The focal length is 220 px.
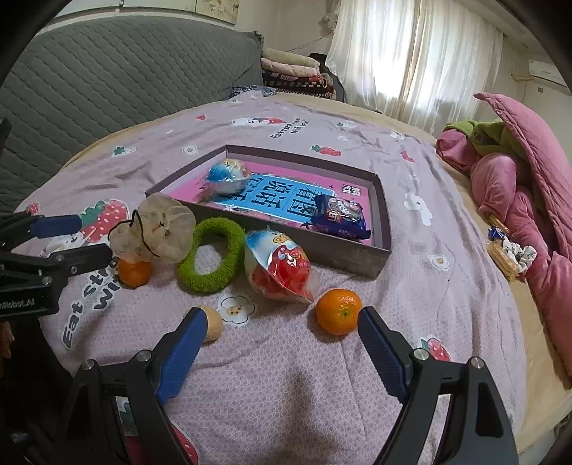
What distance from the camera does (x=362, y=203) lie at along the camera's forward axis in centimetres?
31.9

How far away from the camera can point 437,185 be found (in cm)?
44.6

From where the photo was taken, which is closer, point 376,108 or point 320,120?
point 320,120

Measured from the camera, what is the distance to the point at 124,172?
0.334 metres

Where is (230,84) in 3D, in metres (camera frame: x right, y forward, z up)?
(-0.352, 1.102, 1.077)

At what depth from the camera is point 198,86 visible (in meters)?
0.869

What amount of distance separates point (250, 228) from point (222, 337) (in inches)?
4.36

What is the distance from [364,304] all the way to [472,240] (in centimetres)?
28.2

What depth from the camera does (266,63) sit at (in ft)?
4.549

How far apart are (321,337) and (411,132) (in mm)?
1386

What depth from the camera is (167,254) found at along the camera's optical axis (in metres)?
0.175

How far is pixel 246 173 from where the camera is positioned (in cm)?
29.1

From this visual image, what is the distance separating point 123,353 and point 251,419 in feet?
0.386

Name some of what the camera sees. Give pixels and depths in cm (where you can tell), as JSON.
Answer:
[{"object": "blue egg toy", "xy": [228, 173], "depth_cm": 26.9}, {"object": "blue snack packet", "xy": [341, 216], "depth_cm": 23.5}, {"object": "red-and-blue egg toy", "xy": [279, 266], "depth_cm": 16.1}, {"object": "walnut", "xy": [212, 323], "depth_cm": 15.1}, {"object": "grey shallow box", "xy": [380, 257], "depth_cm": 20.1}, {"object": "beige mesh pouch", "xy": [157, 231]}]

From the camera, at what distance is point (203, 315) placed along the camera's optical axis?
11.0 centimetres

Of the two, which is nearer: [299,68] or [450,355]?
[450,355]

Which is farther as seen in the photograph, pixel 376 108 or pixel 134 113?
pixel 376 108

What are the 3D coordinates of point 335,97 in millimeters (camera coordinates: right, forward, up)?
(609, 2069, 1796)
